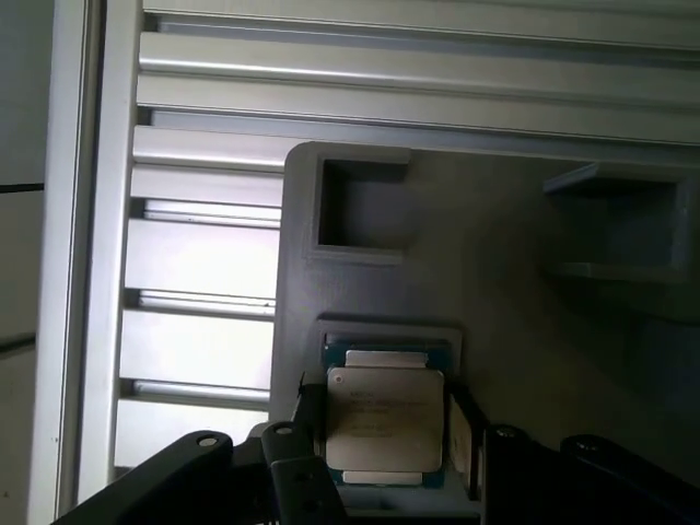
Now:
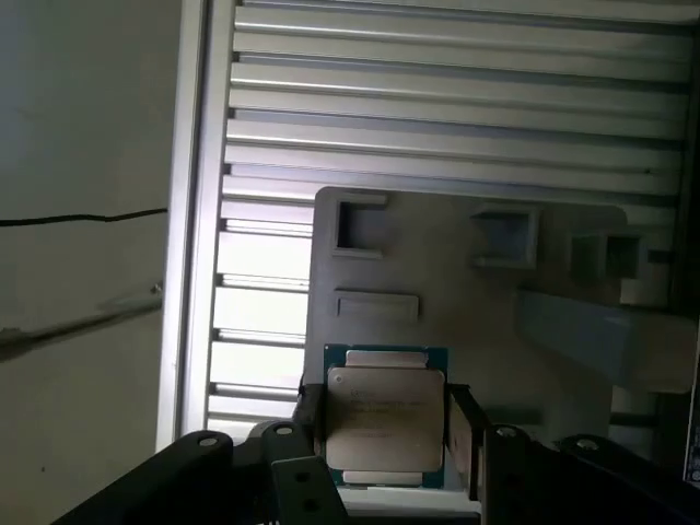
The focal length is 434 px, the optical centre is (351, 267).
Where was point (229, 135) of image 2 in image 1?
[144, 59]
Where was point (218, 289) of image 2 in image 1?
[127, 313]
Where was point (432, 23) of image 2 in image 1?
out of view
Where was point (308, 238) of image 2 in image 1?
[276, 231]
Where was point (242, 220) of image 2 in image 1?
[168, 201]
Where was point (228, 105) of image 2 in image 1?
[142, 8]
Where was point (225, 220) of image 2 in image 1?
[141, 201]
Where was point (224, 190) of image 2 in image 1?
[138, 152]
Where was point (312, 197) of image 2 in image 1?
[282, 161]
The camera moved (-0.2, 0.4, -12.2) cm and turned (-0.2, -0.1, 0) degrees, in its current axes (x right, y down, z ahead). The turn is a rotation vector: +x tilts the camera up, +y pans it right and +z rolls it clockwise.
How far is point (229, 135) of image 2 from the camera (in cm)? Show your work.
Match in image 1: (144, 59)
Lens distortion: small
With the camera's turn undone = (144, 59) rotated by (0.2, 0.1, 0) degrees = (145, 57)
Disparity in x = 145 − 229 = -84 px
Pixels from centre = 145 − 351 = -206 px
Depth = (focal length × move right − pixels from centre × move ahead) ÷ disparity = (434 × (-0.2) − (-206) × (-12.2)) ÷ (-84) = (-86.8 − 2513.2) ÷ (-84) = -2600 ÷ (-84) = 31.0 cm
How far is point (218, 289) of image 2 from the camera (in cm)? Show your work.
Match in image 1: (127, 313)
Lens distortion: small
With the camera's turn undone = (127, 313) rotated by (0.2, 0.1, 0) degrees = (128, 311)
Disparity in x = 128 − 218 = -90 px
Pixels from centre = 128 − 351 = -223 px
Depth = (focal length × move right − pixels from centre × move ahead) ÷ disparity = (434 × (-0.2) − (-223) × (-12.2)) ÷ (-90) = (-86.8 − 2720.6) ÷ (-90) = -2807.4 ÷ (-90) = 31.2 cm
